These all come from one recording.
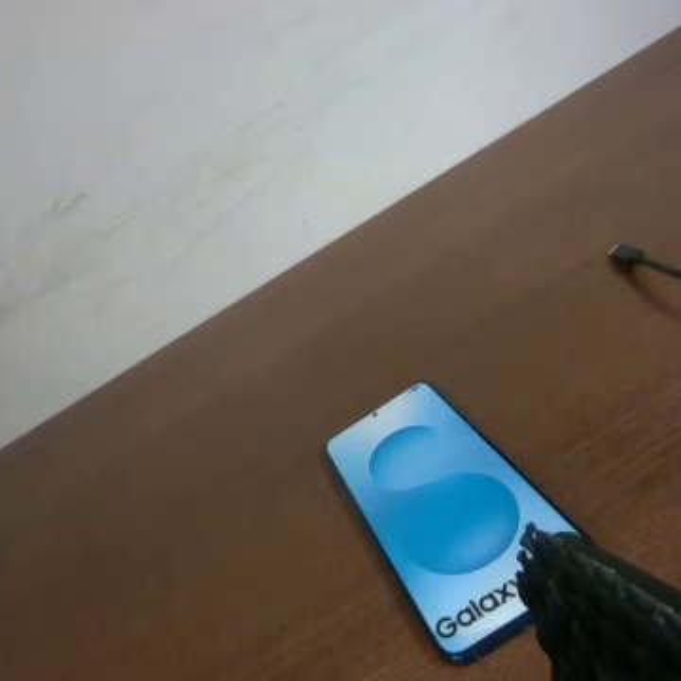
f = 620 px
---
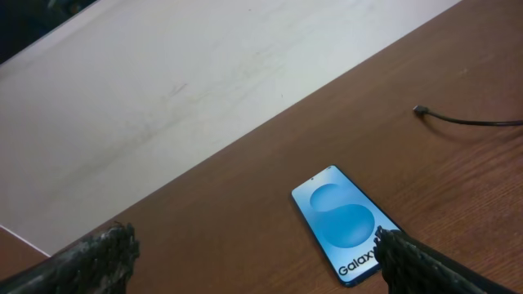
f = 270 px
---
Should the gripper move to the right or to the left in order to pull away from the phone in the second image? left
